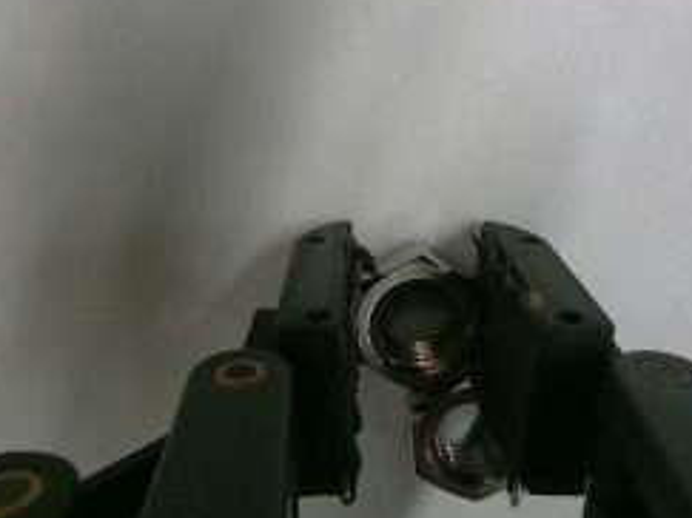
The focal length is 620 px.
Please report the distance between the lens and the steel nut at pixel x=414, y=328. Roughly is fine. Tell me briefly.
In this image, the depth of the steel nut at pixel x=414, y=328 is roughly 0.09 meters.
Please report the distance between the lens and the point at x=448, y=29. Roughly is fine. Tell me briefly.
In this image, the depth of the point at x=448, y=29 is roughly 0.10 meters.
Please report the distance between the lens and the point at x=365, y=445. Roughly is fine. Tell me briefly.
In this image, the depth of the point at x=365, y=445 is roughly 0.12 meters.
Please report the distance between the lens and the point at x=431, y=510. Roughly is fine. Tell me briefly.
In this image, the depth of the point at x=431, y=510 is roughly 0.12 meters.
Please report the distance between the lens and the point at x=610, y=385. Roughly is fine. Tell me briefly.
In this image, the depth of the point at x=610, y=385 is roughly 0.07 meters.
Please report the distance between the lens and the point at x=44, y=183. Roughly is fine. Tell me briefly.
In this image, the depth of the point at x=44, y=183 is roughly 0.11 meters.
